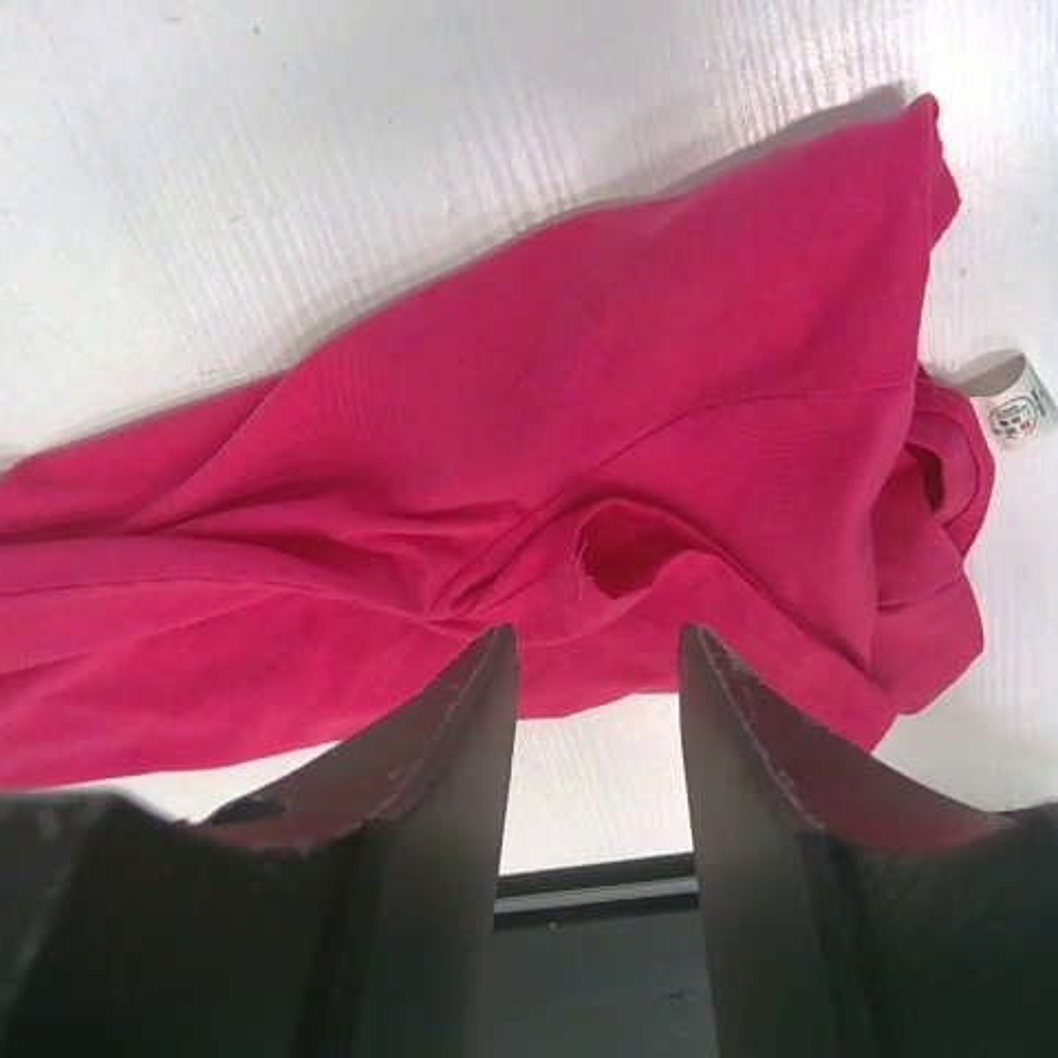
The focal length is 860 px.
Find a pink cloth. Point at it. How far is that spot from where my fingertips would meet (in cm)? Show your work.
Where the fingertips would meet: at (593, 642), depth ~ 14.9 cm
Pink cloth: at (660, 417), depth ~ 26.5 cm
Forward = object depth - fingertip depth = 26.5 - 14.9 = 11.6 cm
Right of the fingertips ~ 1.9 cm
Down from the fingertips ~ -5.5 cm
Distance = sqrt(forward**2 + right**2 + down**2) = sqrt(11.6**2 + 1.9**2 + (-5.5)**2) = 13.0 cm
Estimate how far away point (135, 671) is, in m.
0.35
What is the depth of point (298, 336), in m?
0.29
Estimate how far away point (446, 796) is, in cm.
8.5
